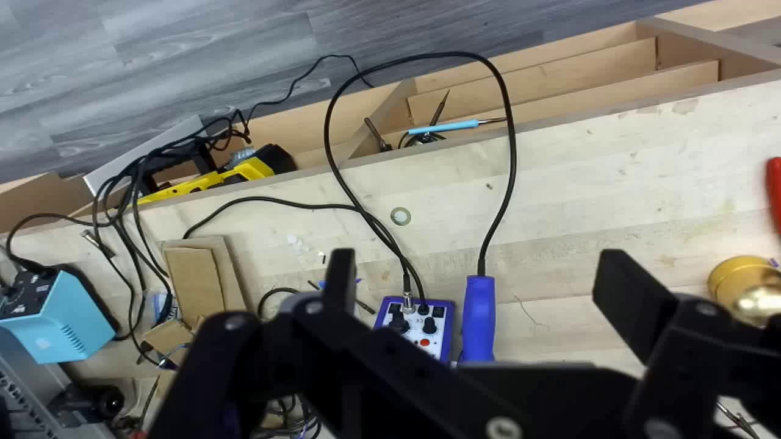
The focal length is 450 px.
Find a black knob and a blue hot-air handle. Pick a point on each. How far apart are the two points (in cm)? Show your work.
Black knob: at (429, 327), depth ≈ 55.9 cm
Blue hot-air handle: at (478, 327), depth ≈ 51.1 cm
Difference in the image plane ≈ 5.3 cm
Depth difference = 55.9 - 51.1 = 4.8 cm
Total distance = sqrt(difference in the image plane^2 + depth difference^2) = sqrt(5.3^2 + 4.8^2) = 7.2 cm
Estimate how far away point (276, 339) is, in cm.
11.1
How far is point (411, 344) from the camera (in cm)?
9.4
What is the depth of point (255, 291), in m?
0.681
